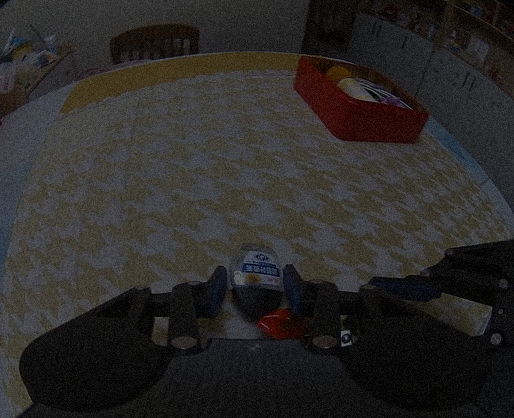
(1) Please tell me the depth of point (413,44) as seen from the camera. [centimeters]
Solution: Approx. 138.0 cm
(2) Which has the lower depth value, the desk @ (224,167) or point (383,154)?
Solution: The desk @ (224,167)
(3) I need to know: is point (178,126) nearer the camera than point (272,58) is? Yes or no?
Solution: Yes
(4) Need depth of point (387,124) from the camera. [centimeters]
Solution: Approx. 29.3 cm
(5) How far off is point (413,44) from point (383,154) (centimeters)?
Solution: Approx. 218.6 cm
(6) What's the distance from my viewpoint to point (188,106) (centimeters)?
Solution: Approx. 32.1 cm
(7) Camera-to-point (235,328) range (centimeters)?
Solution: Approx. 15.2 cm
